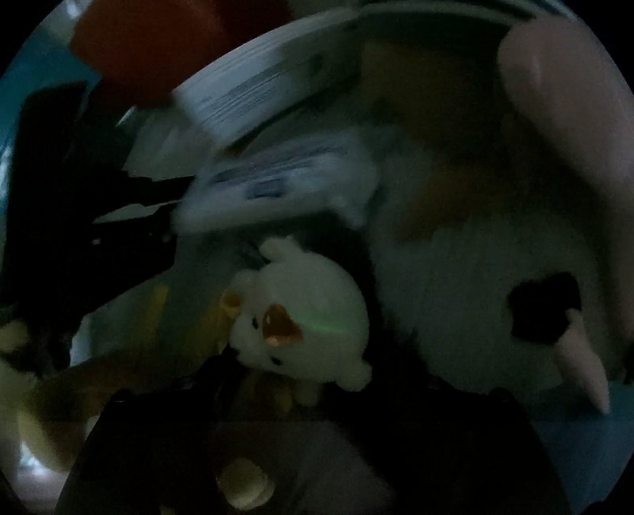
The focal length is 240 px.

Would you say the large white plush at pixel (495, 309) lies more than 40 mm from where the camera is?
yes

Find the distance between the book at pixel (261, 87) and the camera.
130 mm

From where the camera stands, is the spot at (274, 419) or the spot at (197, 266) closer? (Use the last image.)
the spot at (274, 419)

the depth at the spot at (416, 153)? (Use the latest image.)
98 mm

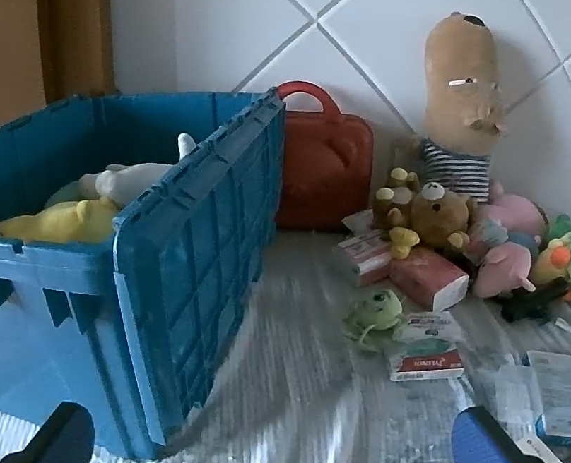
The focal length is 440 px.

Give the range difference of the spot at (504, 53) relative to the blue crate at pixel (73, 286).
574 mm

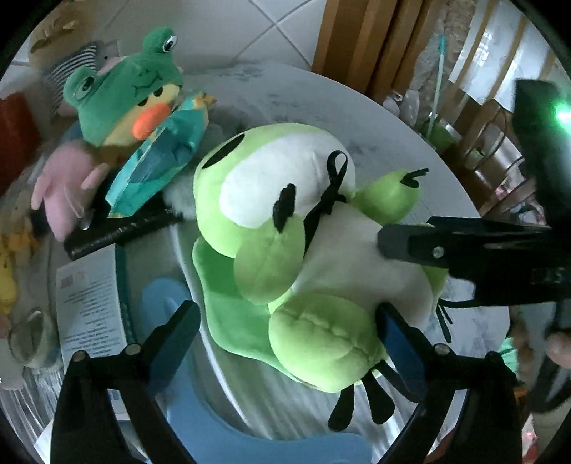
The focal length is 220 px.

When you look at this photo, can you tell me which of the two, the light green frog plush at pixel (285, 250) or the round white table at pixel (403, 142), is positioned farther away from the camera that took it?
the round white table

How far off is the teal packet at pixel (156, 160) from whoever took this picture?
122 mm

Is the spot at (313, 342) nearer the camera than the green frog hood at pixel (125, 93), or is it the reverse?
the spot at (313, 342)

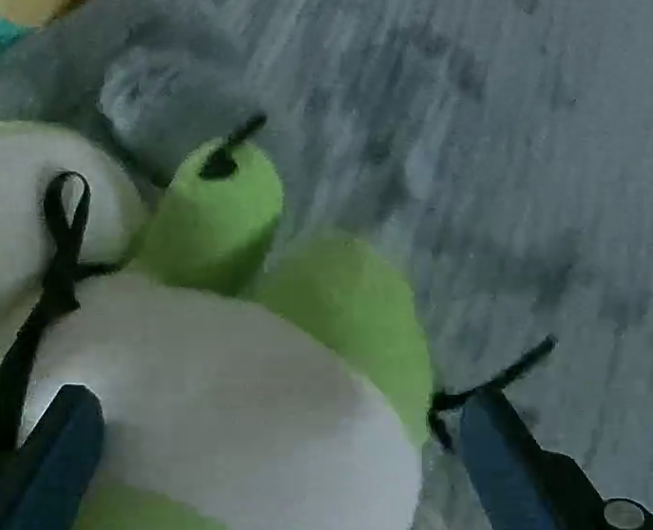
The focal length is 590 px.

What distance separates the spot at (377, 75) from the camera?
276 mm

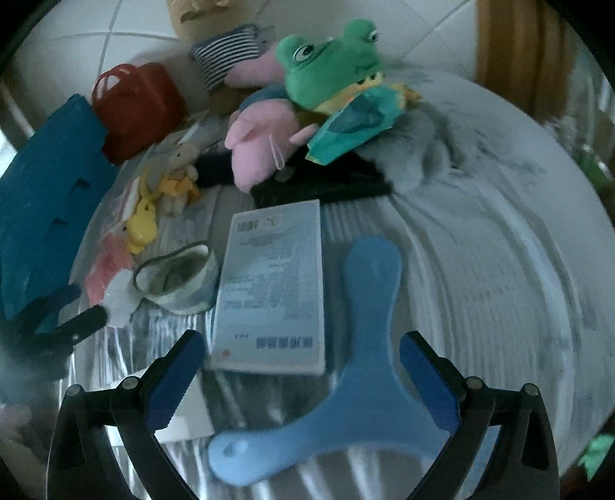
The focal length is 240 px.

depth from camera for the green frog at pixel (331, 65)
165 mm

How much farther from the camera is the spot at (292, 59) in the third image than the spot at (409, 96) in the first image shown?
460 mm

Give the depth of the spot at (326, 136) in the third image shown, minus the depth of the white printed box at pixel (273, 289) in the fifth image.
-49 mm

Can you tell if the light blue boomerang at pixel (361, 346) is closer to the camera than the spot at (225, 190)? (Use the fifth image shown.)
yes

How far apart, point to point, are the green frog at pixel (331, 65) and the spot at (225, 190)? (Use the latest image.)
209 mm

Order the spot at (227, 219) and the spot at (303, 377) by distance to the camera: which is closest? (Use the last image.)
the spot at (303, 377)

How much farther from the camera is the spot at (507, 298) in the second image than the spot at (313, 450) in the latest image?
549 mm

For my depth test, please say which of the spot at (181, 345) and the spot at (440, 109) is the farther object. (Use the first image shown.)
the spot at (181, 345)

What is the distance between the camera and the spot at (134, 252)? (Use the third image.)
189 mm

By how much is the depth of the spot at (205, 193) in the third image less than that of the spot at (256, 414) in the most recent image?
23 mm

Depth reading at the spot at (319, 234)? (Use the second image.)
905 mm

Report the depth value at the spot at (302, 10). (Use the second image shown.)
833 mm

